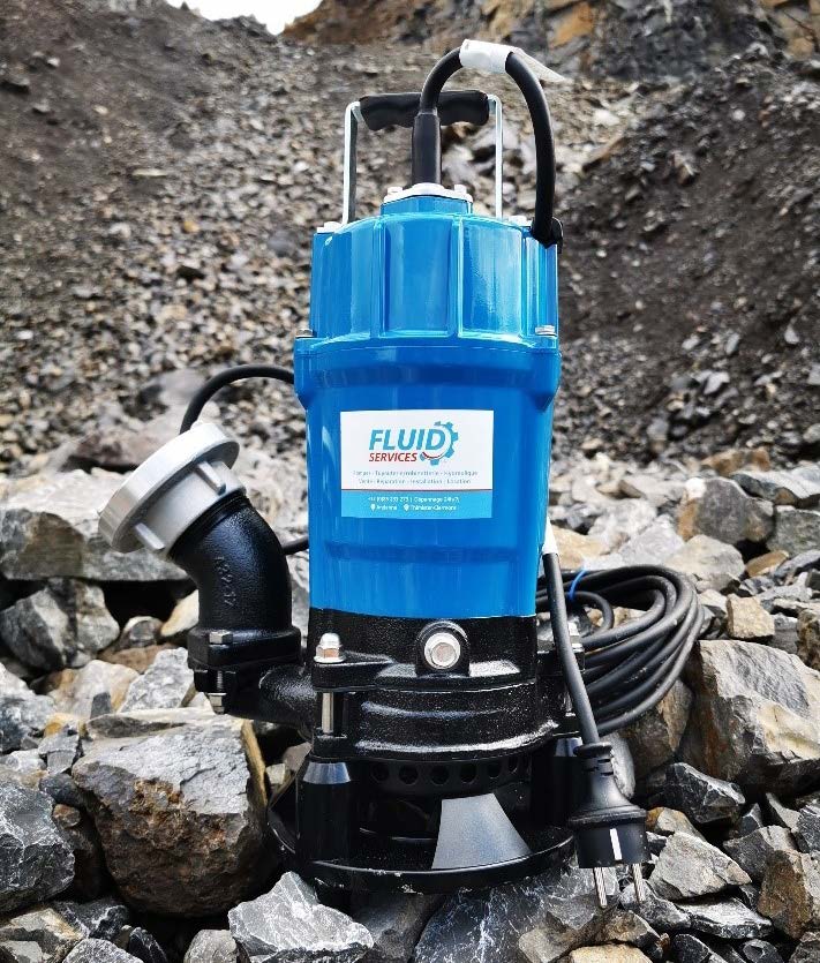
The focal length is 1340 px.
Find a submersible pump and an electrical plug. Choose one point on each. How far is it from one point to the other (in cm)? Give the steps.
Submersible pump: pixel (423, 548), depth ≈ 70.6 cm
Electrical plug: pixel (607, 822), depth ≈ 67.1 cm
Difference in the image plane ≈ 16.4 cm
Depth difference = 70.6 - 67.1 = 3.5 cm
Straight-line distance = √(difference in the image plane² + depth difference²) = √(16.4² + 3.5²) = 16.8 cm
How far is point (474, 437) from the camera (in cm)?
70.4
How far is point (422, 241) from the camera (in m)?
0.707
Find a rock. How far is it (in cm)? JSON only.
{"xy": [179, 813], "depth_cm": 73.4}
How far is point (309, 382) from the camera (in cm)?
74.8
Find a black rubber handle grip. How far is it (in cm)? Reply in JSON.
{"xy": [410, 108], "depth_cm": 79.8}
